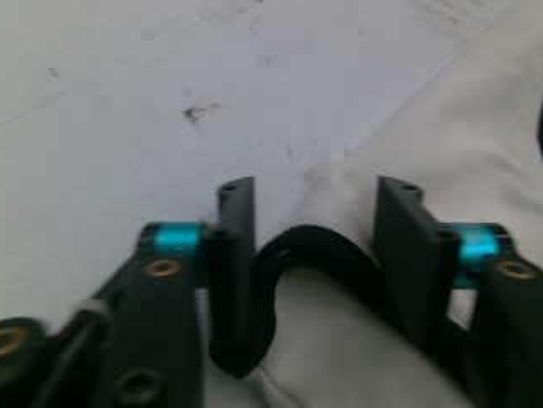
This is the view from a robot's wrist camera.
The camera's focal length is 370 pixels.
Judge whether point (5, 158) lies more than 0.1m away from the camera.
Yes
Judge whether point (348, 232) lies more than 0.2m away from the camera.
No
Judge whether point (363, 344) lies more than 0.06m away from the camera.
Yes
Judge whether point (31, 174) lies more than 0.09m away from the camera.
Yes
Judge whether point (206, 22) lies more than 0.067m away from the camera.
Yes
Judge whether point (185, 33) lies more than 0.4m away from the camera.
No
